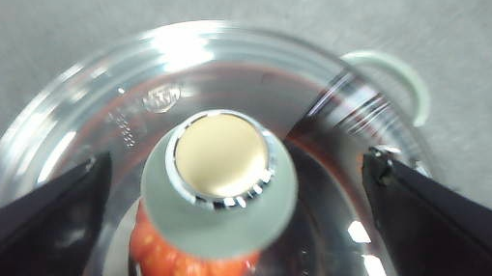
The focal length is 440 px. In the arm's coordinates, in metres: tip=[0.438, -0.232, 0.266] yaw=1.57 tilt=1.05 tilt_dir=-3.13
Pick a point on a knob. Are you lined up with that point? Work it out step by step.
Knob: pixel (219, 189)
Spot straight below the gripper: (242, 250)
Error right in the picture ≈ -0.009 m
Error up in the picture ≈ 0.017 m
Picture right, in the arm's axes = (cos(yaw), sin(yaw)) = (cos(1.57), sin(1.57)) = (0.001, 1.000)
Picture up, in the arm's axes = (-sin(yaw), cos(yaw)) = (-1.000, 0.001)
Move = error right × picture right + error up × picture up = -0.009 × (0.001, 1.000) + 0.017 × (-1.000, 0.001) = (-0.017, -0.009) m
Goal = tip + move = (0.438, -0.232) + (-0.017, -0.009) = (0.421, -0.241) m
Length of the move = √((-0.017)² + (-0.009)²) = 0.019 m
Lined up (within 0.02 m)? 0.019 < 0.02, so yes
